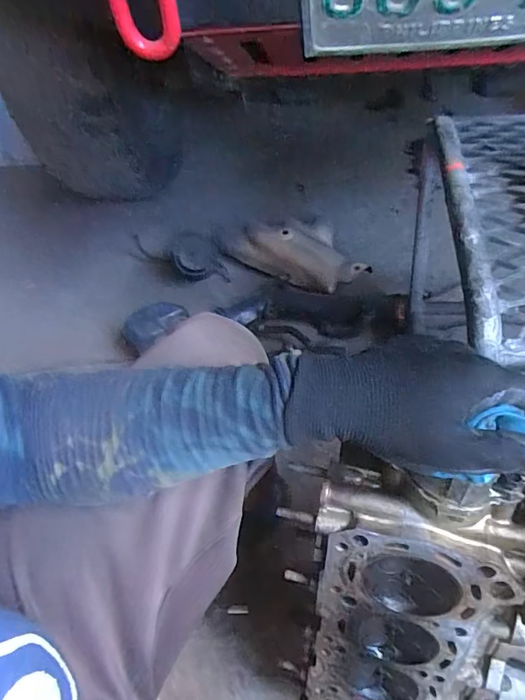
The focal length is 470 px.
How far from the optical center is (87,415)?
320 millimetres

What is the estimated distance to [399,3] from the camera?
0.500 metres

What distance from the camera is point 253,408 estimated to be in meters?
0.295

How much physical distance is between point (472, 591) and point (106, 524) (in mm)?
289

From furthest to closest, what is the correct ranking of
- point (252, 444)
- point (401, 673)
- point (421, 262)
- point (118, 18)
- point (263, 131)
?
point (263, 131), point (421, 262), point (118, 18), point (401, 673), point (252, 444)

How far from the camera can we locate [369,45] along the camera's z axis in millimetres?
558

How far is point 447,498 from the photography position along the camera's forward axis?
0.321m

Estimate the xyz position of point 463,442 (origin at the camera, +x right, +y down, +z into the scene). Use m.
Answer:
(0.119, 0.055, 0.266)

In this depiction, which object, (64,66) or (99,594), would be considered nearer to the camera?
(99,594)

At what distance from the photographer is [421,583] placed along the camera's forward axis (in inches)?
14.39

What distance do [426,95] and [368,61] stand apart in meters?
0.668

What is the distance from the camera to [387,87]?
1417 millimetres

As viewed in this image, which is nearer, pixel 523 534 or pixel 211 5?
pixel 523 534

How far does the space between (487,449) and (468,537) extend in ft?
0.366

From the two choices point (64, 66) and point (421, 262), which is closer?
point (421, 262)

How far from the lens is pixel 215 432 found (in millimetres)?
302

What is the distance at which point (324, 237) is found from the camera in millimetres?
1156

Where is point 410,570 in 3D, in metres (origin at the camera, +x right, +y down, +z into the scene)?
(0.119, 0.178, 0.362)

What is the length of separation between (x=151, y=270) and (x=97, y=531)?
3.578 feet

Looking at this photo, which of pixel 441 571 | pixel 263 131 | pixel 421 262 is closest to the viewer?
pixel 441 571

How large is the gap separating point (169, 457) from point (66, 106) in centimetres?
114.8

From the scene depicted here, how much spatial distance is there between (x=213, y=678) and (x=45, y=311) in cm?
114.9

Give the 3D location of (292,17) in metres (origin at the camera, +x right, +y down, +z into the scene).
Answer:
(0.038, -0.384, 0.557)
